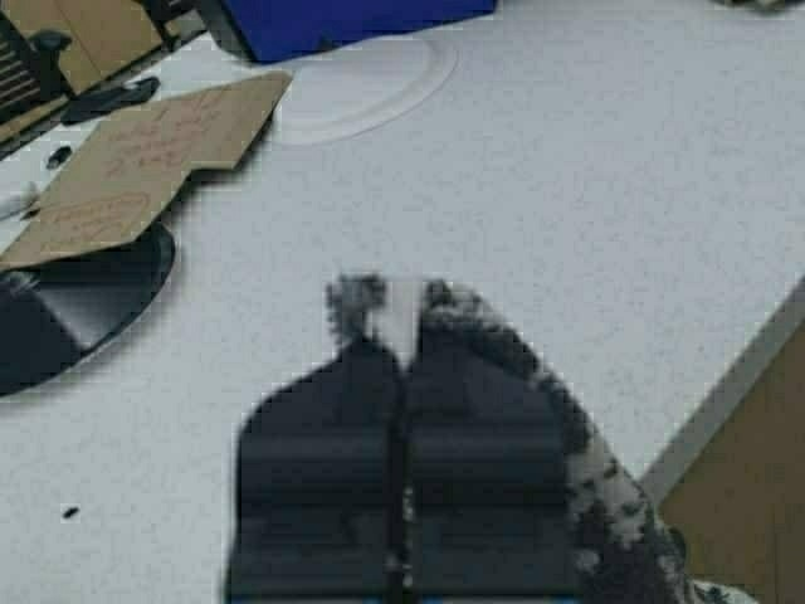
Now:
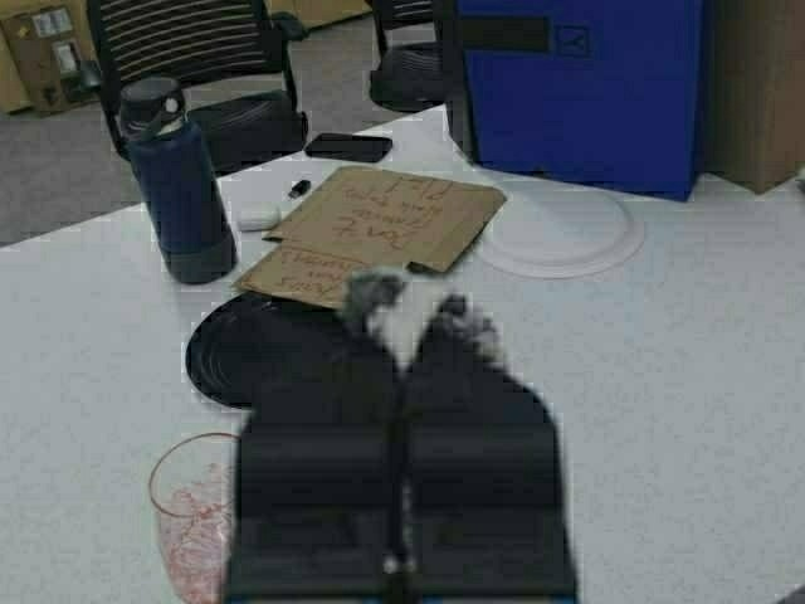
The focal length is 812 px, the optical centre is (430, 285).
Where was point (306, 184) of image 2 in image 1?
[65, 151]
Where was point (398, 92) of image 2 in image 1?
hidden
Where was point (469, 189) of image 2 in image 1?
[249, 83]
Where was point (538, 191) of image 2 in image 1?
[329, 60]
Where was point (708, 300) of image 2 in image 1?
[546, 84]
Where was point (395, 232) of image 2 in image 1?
[170, 151]
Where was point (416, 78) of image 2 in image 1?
hidden
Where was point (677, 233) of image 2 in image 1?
[493, 40]
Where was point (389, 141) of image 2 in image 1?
[155, 80]
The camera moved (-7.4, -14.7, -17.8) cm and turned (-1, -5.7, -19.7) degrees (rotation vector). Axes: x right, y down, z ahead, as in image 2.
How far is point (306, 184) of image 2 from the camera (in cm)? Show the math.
Same point in image 1: (65, 151)
Lens distortion: small
With the camera's turn undone = (65, 151) rotated by (1, 5.7, 19.7) degrees = (221, 43)
Parallax in y = 43 - 184 = -141 px
Pixels from centre = 43 - 285 = -242 px
Depth = (focal length · move down - pixels from centre · move ahead) / parallax = (812 · (-14.7) - (-242) · (-17.8)) / (-141) = (-11936.4 - 4307.6) / (-141) = -16244 / (-141) = 115.2 cm
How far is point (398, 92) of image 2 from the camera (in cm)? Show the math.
Same point in image 1: hidden, so can't triangulate
Depth ≈ 221.5 cm
